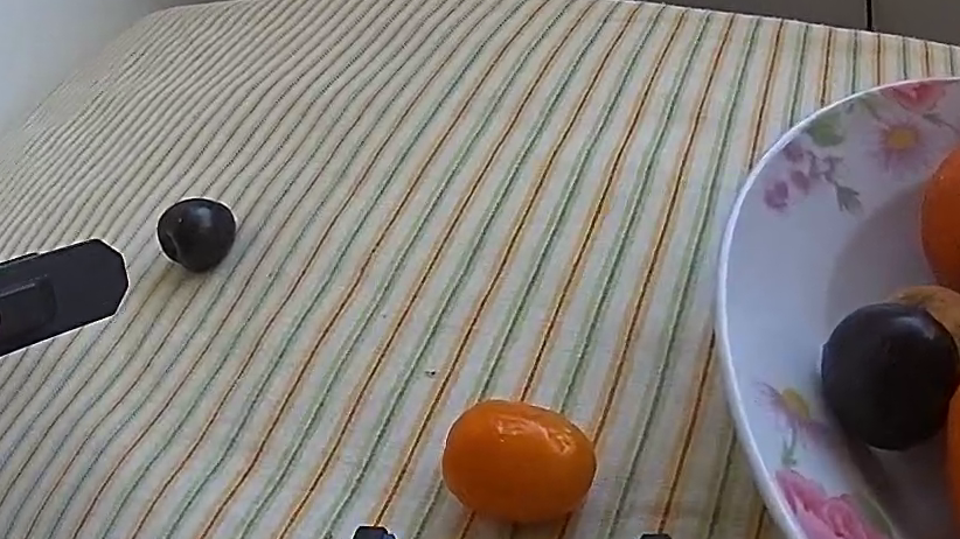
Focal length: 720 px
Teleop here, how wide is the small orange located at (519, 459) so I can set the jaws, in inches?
Roughly 1.1 in.
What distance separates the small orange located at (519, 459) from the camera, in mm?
I'd estimate 130 mm.
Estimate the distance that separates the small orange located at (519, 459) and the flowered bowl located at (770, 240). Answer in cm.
They're about 6.7 cm apart.
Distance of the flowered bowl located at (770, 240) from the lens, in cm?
Close to 13.8 cm.
